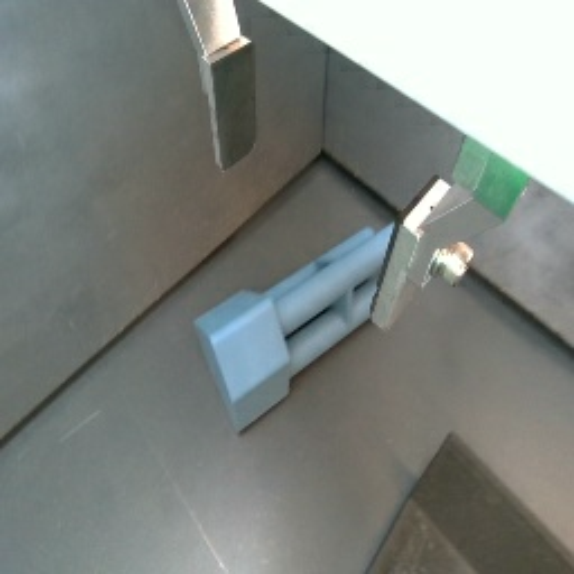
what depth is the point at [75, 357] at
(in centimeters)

25.4cm.

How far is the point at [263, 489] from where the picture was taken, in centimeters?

22.4cm.

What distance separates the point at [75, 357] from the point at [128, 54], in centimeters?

17.4cm.

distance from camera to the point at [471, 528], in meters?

0.196m.

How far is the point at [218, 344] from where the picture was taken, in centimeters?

19.8cm.

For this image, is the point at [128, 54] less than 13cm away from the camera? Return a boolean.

False

